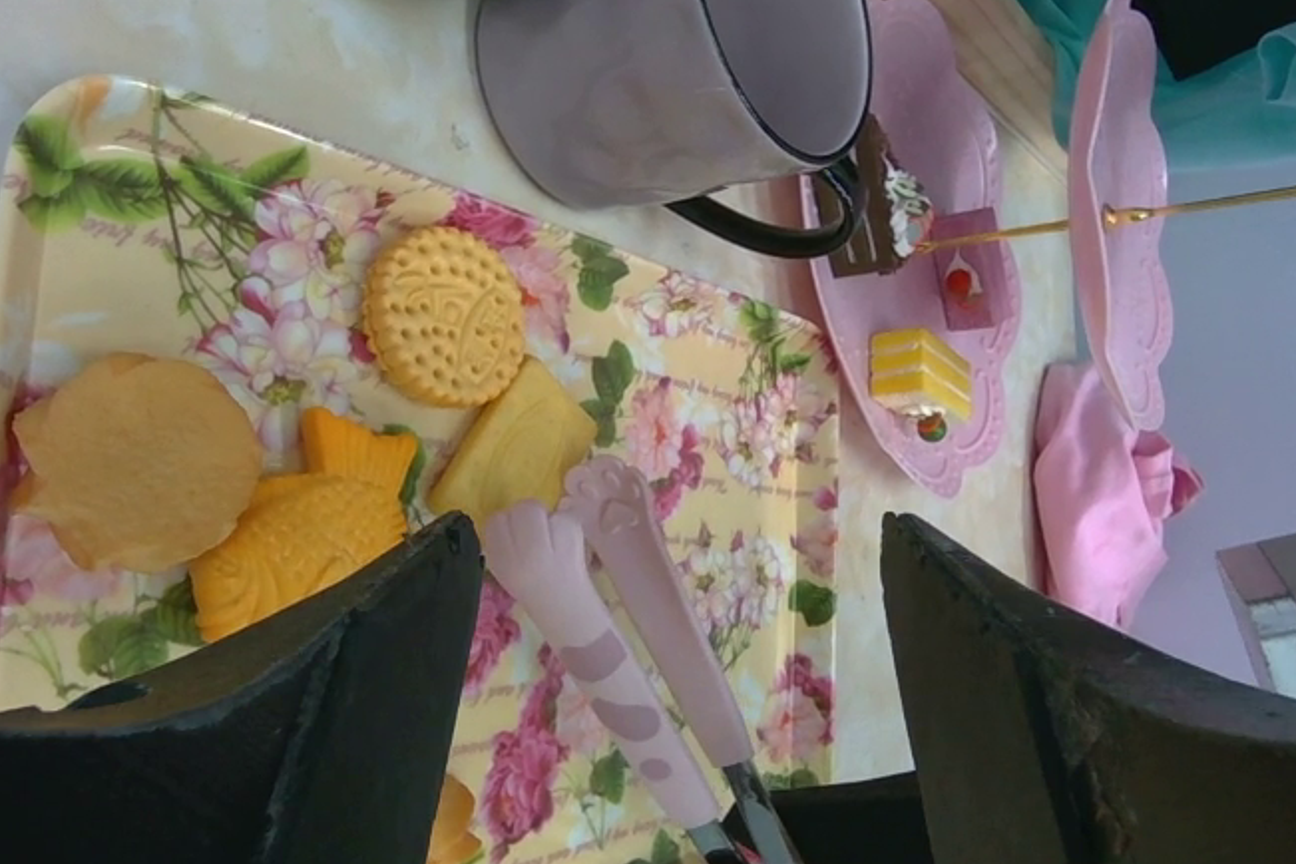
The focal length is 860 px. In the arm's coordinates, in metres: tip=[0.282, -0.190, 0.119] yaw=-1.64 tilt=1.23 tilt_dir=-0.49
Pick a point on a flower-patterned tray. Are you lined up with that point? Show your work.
Flower-patterned tray: pixel (192, 225)
Spot straight below the gripper: (364, 544)
Gap right in the image: about -0.049 m
Gap up in the image: about 0.069 m
Image right, in the arm's axes = (cos(yaw), sin(yaw)) = (cos(-1.64), sin(-1.64)) = (-0.069, -0.998)
Image up, in the arm's axes = (-sin(yaw), cos(yaw)) = (0.998, -0.069)
Move = gap right * image right + gap up * image up = -0.049 * (-0.069, -0.998) + 0.069 * (0.998, -0.069) = (0.072, 0.044) m
Target = tip + move = (0.282, -0.190) + (0.072, 0.044) = (0.354, -0.146) m
Length of the move = sqrt(0.072^2 + 0.044^2) = 0.084 m
Lined up (within 0.02 m)? 0.084 >= 0.02, so no
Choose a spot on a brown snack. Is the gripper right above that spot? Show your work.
Brown snack: pixel (444, 303)
Spot straight below the gripper: (364, 544)
Gap right in the image: about 0.010 m
Gap up in the image: about 0.063 m
Image right, in the arm's axes = (cos(yaw), sin(yaw)) = (cos(-1.64), sin(-1.64)) = (-0.069, -0.998)
Image up, in the arm's axes = (-sin(yaw), cos(yaw)) = (0.998, -0.069)
Move = gap right * image right + gap up * image up = 0.010 * (-0.069, -0.998) + 0.063 * (0.998, -0.069) = (0.062, -0.014) m
Target = tip + move = (0.282, -0.190) + (0.062, -0.014) = (0.344, -0.204) m
Length of the move = sqrt(0.062^2 + (-0.014)^2) = 0.064 m
Lined up (within 0.02 m)? 0.064 >= 0.02, so no
